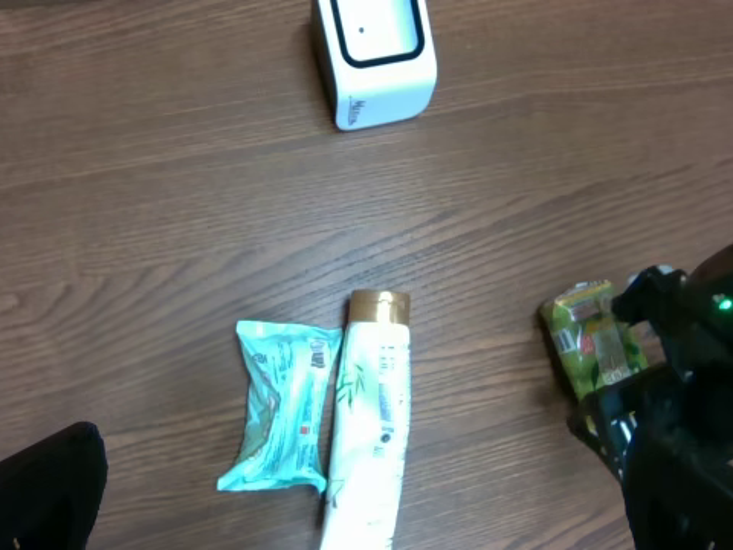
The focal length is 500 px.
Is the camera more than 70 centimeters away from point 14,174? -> No.
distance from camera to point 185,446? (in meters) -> That's 0.381 meters.
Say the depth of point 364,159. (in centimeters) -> Somewhere near 45.4 centimeters.
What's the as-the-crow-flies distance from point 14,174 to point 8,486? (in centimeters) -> Roughly 42.5 centimeters in a straight line.
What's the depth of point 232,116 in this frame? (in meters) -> Depth: 0.441 meters.
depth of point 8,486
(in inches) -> Looks like 2.7 inches.
